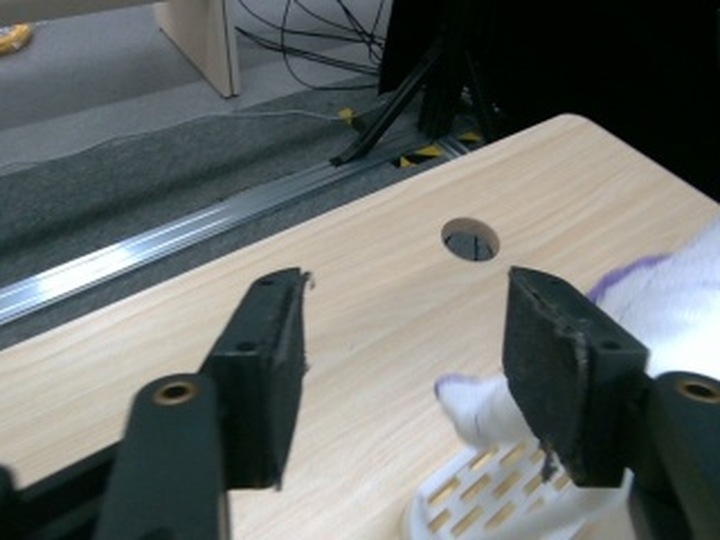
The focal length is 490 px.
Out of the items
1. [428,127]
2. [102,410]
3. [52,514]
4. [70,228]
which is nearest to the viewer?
[52,514]

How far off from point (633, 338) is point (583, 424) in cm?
1.5

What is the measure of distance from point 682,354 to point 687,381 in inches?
1.60

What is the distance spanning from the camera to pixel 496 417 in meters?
0.158

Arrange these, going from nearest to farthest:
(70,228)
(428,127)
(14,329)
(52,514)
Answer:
(52,514) → (14,329) → (70,228) → (428,127)

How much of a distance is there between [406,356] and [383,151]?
46.58 inches

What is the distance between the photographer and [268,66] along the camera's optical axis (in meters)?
1.689

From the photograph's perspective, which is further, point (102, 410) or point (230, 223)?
point (230, 223)

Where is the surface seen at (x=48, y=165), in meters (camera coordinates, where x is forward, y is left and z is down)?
(1.273, 0.810, -0.272)

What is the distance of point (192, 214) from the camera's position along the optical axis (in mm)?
1213

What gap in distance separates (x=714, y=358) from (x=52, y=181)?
4.745ft

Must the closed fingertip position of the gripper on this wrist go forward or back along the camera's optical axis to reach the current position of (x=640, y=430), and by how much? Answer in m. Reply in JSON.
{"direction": "back", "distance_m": 0.045}

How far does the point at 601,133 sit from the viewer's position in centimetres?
51.8

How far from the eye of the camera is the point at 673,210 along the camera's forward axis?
0.449m

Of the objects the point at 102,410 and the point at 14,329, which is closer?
the point at 102,410

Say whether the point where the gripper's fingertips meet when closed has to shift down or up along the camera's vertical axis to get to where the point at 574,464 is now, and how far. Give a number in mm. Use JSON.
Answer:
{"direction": "down", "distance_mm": 23}

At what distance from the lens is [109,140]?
136.3 centimetres

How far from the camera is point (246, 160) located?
137.3 centimetres

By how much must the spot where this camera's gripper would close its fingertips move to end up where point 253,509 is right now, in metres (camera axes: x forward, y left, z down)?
(0.143, 0.067, 0.118)

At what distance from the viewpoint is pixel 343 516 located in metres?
0.258

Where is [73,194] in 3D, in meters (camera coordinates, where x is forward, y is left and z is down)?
(1.218, 0.713, -0.188)

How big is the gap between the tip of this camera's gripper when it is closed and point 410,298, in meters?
0.243

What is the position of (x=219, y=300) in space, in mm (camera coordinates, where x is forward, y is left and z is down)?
(336, 96, 21)

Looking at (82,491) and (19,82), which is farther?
(19,82)

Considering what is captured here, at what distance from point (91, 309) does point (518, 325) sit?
1.094 m

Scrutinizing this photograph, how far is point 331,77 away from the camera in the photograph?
1.685 meters

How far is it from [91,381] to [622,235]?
1.379 ft
